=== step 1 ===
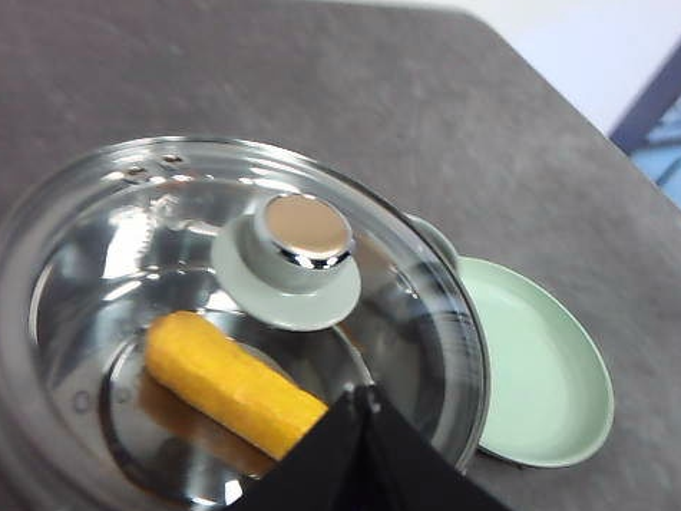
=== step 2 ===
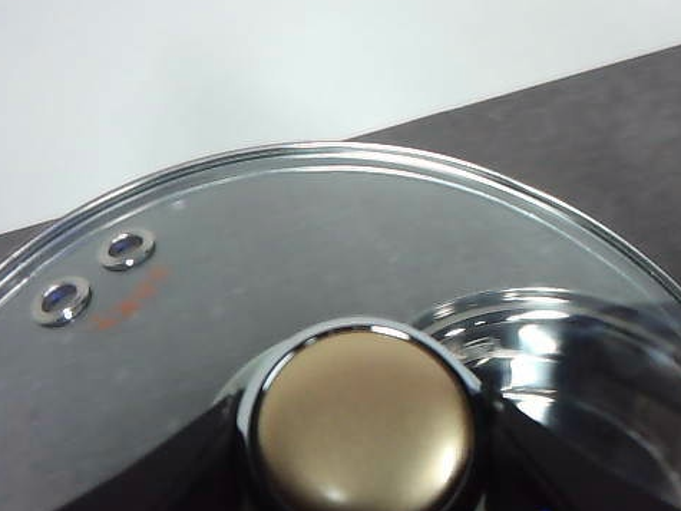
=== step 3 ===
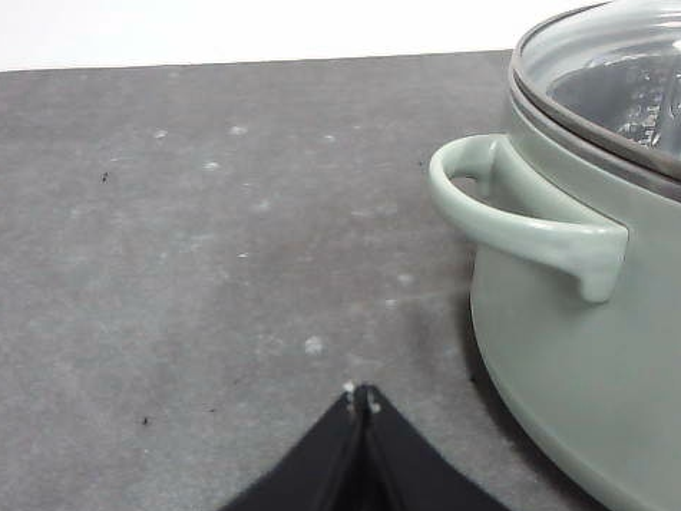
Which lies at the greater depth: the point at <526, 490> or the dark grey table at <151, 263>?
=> The dark grey table at <151, 263>
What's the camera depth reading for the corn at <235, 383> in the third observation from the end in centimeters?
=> ~33.9 cm
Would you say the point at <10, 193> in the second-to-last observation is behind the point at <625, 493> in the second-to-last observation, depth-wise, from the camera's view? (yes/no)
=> Yes
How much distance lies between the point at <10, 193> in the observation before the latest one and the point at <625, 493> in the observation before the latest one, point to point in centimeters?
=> ~79.5 cm
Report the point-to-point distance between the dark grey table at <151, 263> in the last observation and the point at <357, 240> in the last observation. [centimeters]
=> ~12.6 cm
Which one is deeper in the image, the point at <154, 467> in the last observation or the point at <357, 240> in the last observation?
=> The point at <357, 240> in the last observation
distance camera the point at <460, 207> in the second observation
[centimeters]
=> ~20.0 cm
